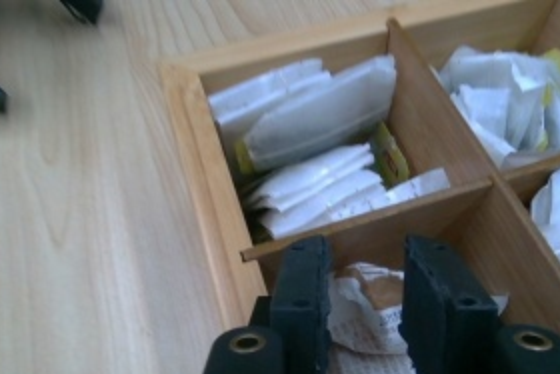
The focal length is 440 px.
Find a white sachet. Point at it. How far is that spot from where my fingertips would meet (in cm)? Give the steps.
Where the fingertips would meet: at (363, 265), depth: about 11.2 cm
White sachet: at (343, 107), depth: about 14.9 cm
Ahead = object depth - fingertip depth = 14.9 - 11.2 = 3.7 cm
Right of the fingertips: about -0.4 cm
Down from the fingertips: about -5.2 cm
Distance = sqrt(ahead^2 + right^2 + down^2) = sqrt(3.7^2 + (-0.4)^2 + (-5.2)^2) = 6.4 cm
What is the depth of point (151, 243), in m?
0.193
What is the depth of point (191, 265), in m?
0.189
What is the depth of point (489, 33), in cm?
16.5
